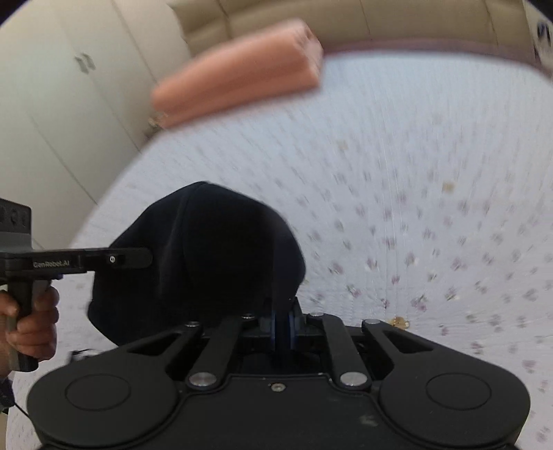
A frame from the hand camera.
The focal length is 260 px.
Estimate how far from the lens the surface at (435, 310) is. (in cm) About 22 centimeters.
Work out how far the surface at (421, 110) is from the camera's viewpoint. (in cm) The surface at (421, 110) sits about 44 centimeters away.
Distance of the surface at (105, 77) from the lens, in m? Maybe 1.05 meters.
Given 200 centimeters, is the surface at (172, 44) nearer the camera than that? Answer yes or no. yes
